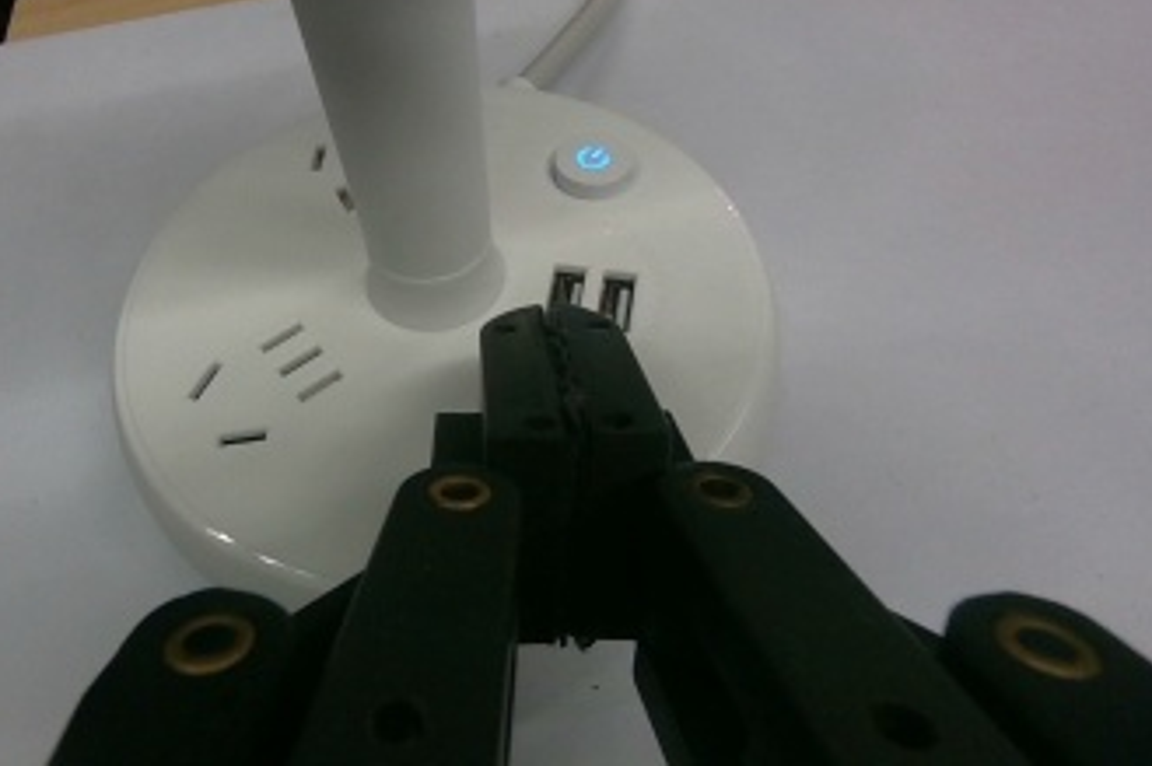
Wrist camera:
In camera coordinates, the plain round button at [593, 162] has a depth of 14.8 cm.
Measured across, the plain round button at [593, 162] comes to 1.6 cm.
